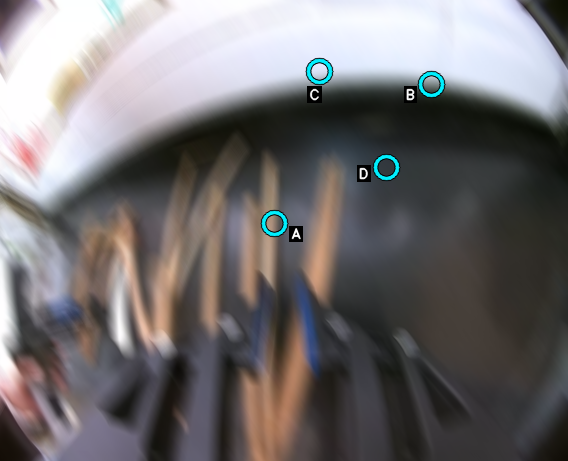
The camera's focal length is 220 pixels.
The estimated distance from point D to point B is ninety-two millimetres.
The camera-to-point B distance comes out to one hundred fourteen millimetres.
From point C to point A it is one hundred thirty-three millimetres.
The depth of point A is one hundred forty-two millimetres.
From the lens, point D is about one hundred thirty-four millimetres away.
